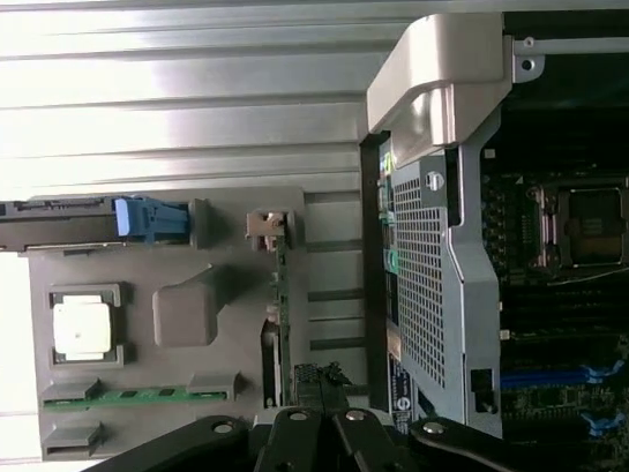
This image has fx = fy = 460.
Query: Is point [522, 124] farther from the camera than point [77, 227]? Return a boolean.
Result: True
Query: Is point [454, 417] farther from the camera than point [596, 341]? Return a boolean.
Result: False
Query: How far does the camera sit from point [192, 272], in millimetres?
Result: About 354 millimeters.
